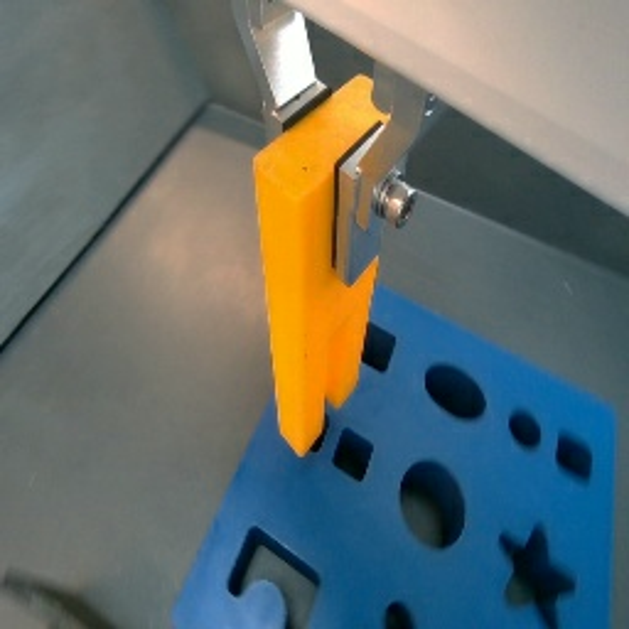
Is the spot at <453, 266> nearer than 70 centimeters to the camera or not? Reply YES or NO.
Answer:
YES.
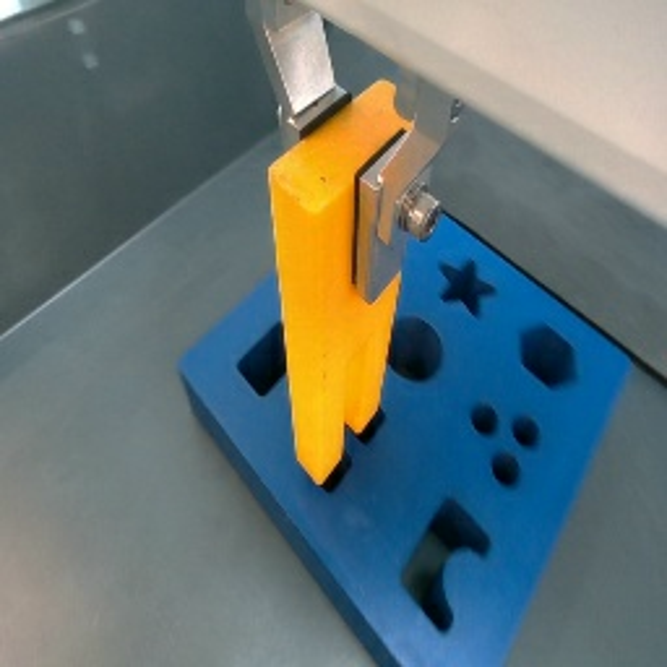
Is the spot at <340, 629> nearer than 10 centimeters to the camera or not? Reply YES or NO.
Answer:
NO.
